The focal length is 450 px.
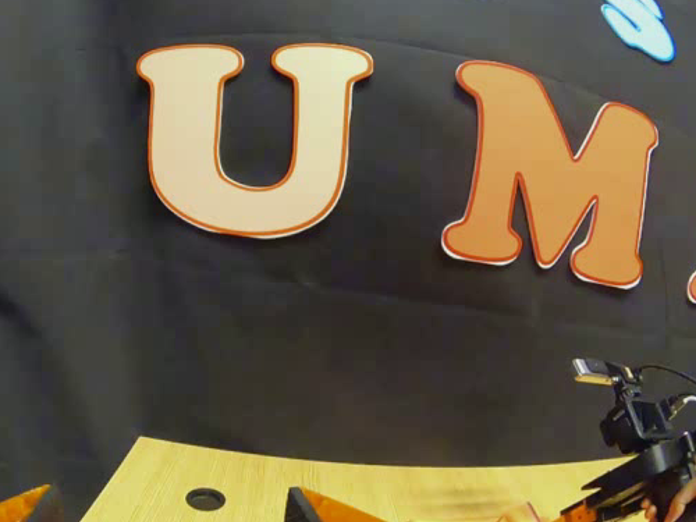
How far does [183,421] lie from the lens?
0.654m

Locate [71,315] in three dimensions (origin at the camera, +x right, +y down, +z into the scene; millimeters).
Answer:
(-412, 91, 571)

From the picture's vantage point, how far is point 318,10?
1.915 feet

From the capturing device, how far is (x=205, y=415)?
25.75 inches

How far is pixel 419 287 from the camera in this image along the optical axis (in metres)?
0.636

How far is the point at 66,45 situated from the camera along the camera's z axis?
0.543 m

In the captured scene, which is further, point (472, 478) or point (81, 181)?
point (472, 478)

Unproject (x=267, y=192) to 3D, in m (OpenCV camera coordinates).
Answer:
(-0.108, -0.109, 0.613)

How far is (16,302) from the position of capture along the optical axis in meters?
0.521

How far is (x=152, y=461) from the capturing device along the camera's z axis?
1.885 ft

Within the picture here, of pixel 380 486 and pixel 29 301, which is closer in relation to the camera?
pixel 29 301

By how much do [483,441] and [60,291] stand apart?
748 mm

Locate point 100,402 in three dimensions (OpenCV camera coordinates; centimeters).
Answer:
(-38.6, 26.4, 60.1)

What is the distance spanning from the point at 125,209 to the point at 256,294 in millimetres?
250

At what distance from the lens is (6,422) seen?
50.2cm

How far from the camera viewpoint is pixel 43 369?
54.9 cm

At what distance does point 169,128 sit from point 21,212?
10.54 inches

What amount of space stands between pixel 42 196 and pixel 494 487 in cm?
89.0

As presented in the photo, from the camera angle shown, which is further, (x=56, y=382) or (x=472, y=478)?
(x=472, y=478)

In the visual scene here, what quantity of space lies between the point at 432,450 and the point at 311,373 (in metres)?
0.264

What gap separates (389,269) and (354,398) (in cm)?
22.7
